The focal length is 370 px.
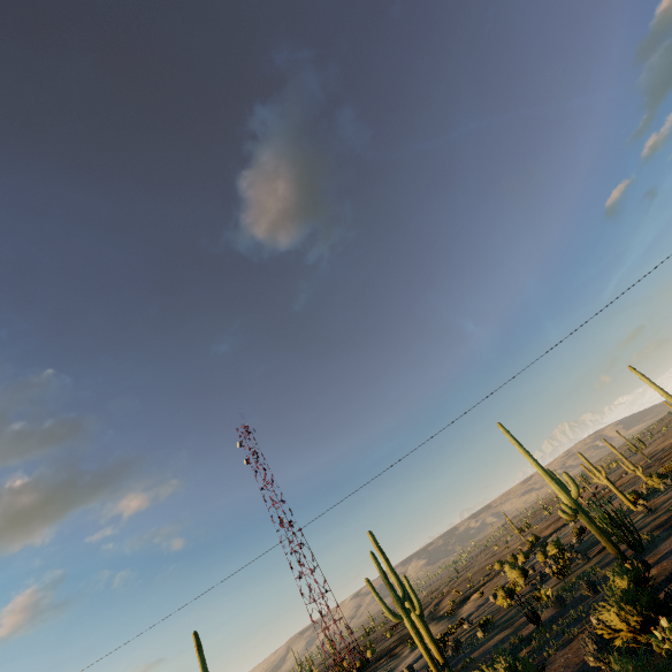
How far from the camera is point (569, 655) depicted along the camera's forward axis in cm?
1478

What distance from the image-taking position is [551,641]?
55.6 feet

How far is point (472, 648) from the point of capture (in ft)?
84.5

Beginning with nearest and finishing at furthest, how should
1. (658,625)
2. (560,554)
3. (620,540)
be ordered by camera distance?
(658,625)
(620,540)
(560,554)

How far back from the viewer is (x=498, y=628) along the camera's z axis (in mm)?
26483

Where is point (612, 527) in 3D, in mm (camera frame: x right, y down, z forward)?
(17493, 12222, 22876)

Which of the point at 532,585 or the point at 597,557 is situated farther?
the point at 532,585

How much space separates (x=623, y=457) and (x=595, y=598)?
116ft

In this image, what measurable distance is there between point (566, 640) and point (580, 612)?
2567mm

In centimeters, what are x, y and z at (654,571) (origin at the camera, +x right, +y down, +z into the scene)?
(1560, 1163, 1767)

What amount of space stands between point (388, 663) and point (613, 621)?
186ft

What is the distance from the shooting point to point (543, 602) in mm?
24654

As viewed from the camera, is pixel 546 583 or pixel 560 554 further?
pixel 560 554

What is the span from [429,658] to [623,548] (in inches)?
627

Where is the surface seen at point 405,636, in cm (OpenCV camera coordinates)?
(1392, 6054, 7141)

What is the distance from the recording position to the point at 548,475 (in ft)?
80.5

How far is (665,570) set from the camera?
55.5 feet

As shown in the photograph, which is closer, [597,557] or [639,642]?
[639,642]

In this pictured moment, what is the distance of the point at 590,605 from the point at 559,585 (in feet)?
34.3

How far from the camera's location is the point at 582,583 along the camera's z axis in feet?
67.7

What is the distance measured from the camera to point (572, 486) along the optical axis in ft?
77.4

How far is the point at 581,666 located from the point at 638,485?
221 ft

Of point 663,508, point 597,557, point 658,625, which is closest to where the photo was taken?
point 658,625
